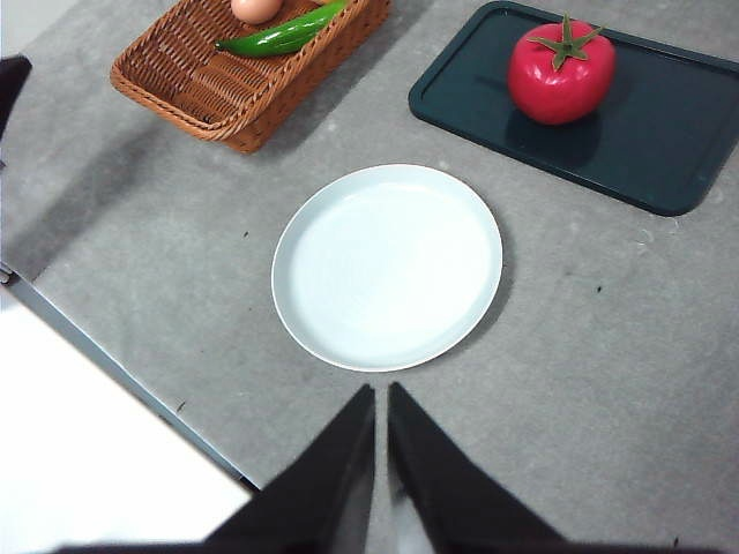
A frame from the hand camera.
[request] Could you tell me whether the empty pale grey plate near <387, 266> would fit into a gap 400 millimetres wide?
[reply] yes
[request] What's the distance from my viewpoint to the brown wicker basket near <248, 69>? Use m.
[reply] About 0.564 metres from the camera.
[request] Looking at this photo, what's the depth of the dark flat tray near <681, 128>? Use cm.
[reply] Approximately 42.4 centimetres.
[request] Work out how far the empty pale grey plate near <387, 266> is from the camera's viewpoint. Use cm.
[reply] I'd estimate 42.2 centimetres.
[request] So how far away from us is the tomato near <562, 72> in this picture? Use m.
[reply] Around 0.398 metres.
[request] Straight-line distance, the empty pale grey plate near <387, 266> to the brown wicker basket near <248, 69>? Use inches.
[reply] roughly 11.6 inches
